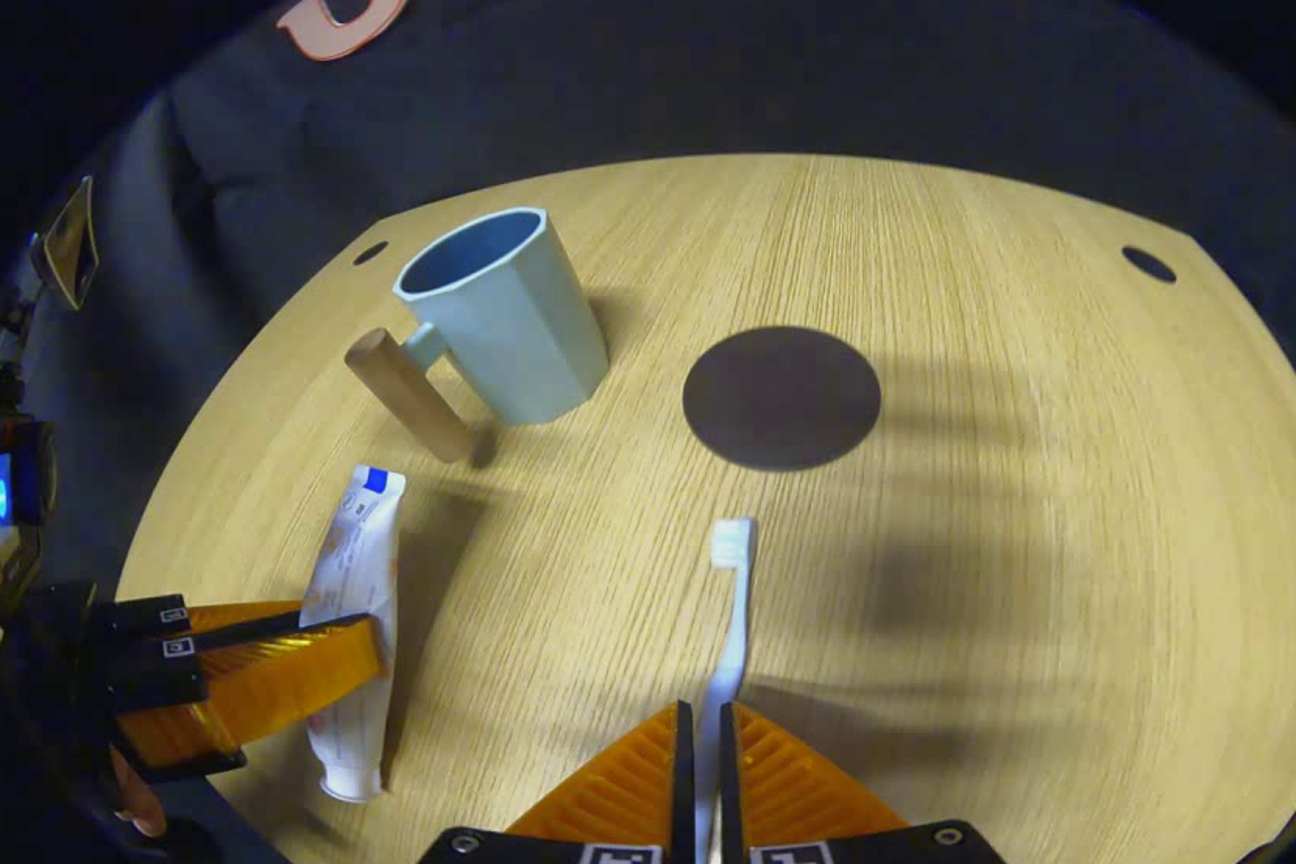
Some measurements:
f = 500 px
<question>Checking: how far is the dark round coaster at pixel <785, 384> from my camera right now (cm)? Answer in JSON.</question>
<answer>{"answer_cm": 21.2}</answer>
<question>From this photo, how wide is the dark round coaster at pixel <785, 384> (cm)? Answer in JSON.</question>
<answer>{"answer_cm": 8.6}</answer>
